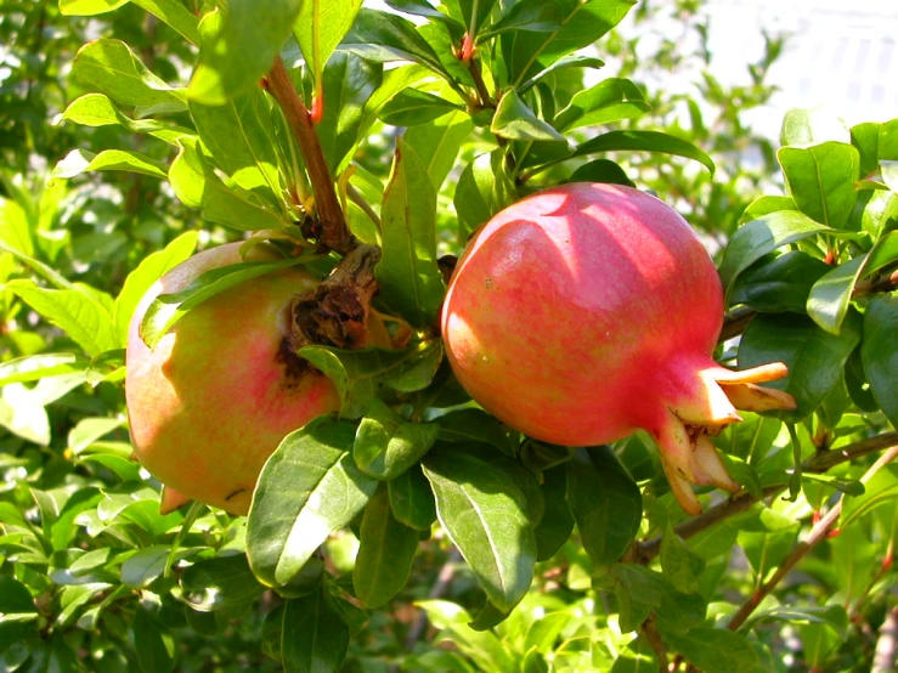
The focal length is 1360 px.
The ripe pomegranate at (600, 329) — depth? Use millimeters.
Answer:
Close to 340mm.
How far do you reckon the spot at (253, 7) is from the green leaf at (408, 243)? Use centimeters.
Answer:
It's about 12.5cm.
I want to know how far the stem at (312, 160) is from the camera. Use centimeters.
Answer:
About 37.9cm.
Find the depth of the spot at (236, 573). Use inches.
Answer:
The depth is 17.0in.
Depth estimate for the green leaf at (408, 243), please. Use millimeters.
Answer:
Its depth is about 383mm.
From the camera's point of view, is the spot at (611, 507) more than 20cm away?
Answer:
Yes.
